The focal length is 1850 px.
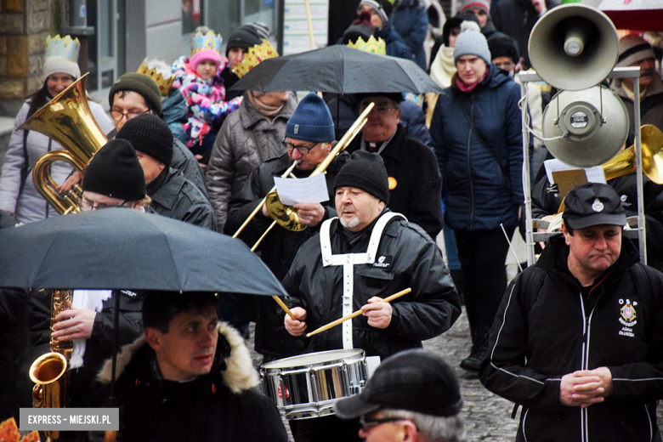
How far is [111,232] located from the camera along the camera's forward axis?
239 inches

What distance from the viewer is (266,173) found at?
1162cm

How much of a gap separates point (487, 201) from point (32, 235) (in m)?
8.67

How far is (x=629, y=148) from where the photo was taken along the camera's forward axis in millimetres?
10000

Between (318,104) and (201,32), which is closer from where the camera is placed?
(318,104)

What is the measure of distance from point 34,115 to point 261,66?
2495 millimetres

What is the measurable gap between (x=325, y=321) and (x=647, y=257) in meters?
2.98

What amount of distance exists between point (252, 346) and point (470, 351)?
6.01 ft

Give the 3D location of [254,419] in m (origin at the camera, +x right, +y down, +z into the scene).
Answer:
(-0.27, 0.70, 6.55)

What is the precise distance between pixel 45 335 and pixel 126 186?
3.50 ft

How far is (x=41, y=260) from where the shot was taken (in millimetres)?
5910

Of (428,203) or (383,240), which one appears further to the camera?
(428,203)

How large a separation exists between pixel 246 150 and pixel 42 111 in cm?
342

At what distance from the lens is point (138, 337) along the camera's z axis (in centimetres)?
780

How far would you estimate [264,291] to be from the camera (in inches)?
241

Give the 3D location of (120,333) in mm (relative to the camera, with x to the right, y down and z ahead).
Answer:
(-902, 481, 7891)

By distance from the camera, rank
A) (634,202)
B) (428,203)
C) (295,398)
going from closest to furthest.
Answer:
(295,398)
(634,202)
(428,203)

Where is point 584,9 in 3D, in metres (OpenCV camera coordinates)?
(1.27, -1.06, 9.27)

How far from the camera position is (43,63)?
17.5m

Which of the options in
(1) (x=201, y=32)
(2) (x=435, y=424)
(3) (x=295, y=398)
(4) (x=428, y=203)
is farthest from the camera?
(1) (x=201, y=32)

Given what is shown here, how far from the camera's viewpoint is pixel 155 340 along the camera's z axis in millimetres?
6691

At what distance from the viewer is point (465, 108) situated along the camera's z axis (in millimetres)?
14898

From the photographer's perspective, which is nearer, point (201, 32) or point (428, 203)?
point (428, 203)
